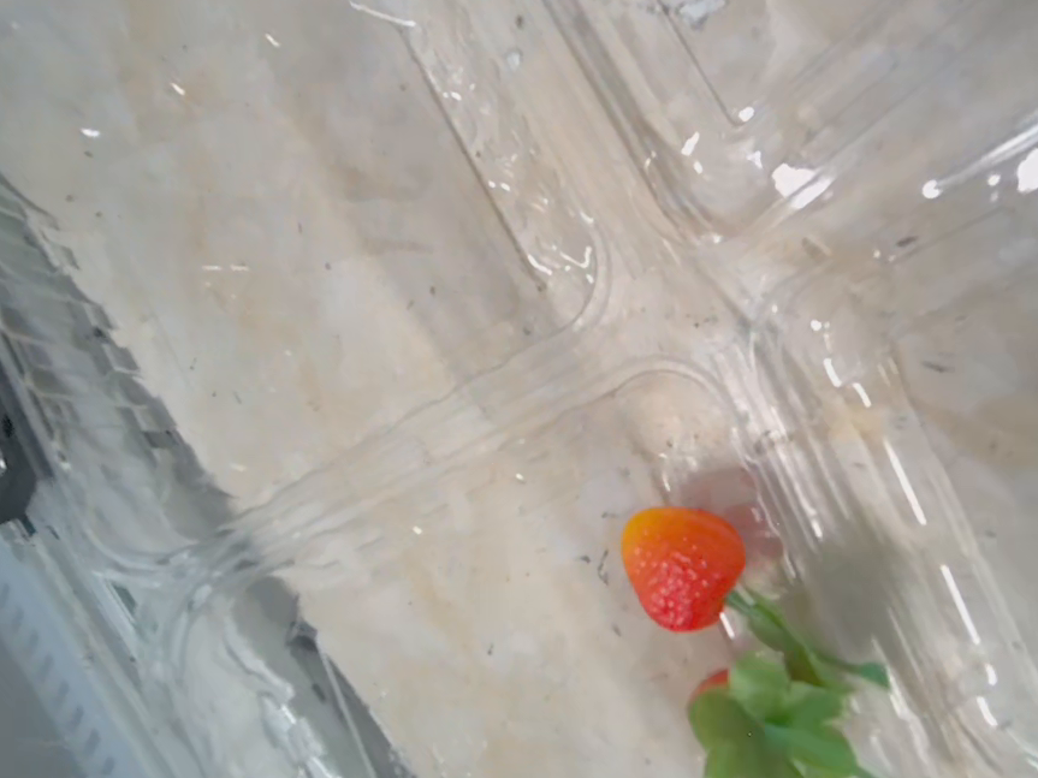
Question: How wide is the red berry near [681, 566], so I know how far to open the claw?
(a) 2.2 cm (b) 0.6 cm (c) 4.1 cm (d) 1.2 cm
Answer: a

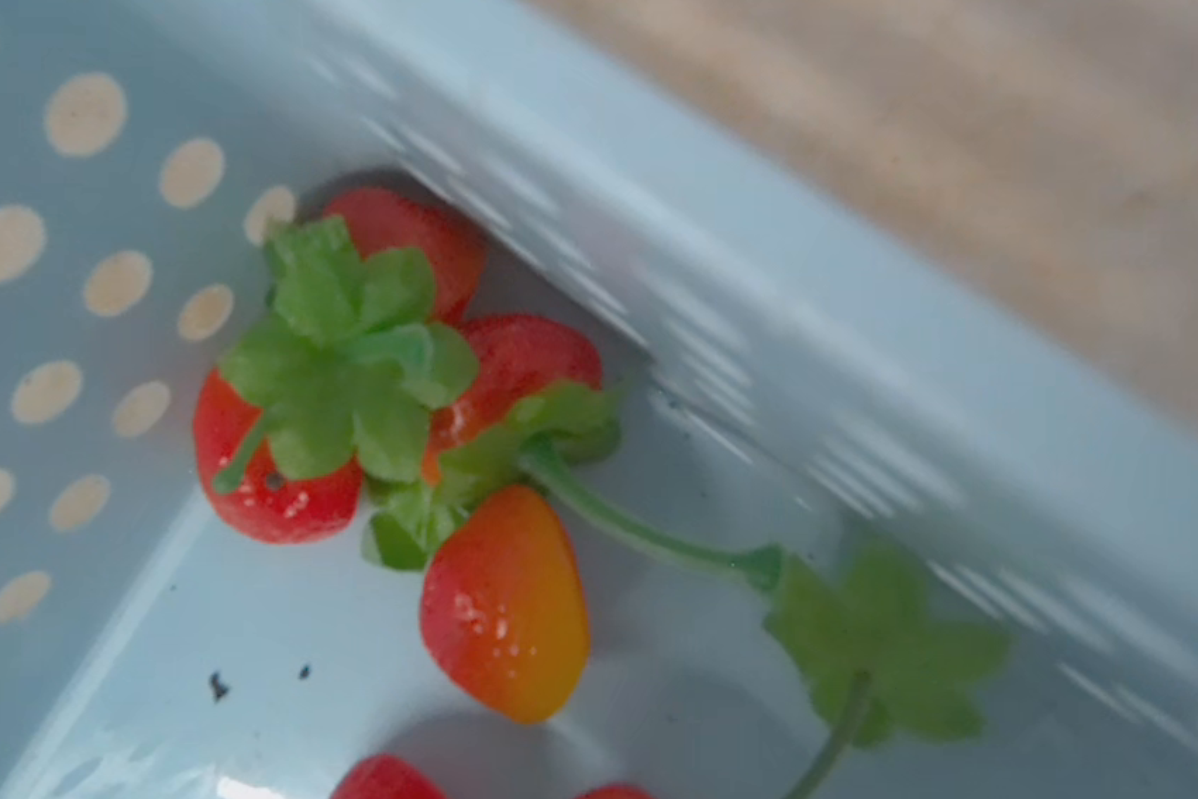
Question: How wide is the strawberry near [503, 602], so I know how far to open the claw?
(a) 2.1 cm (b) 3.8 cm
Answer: a

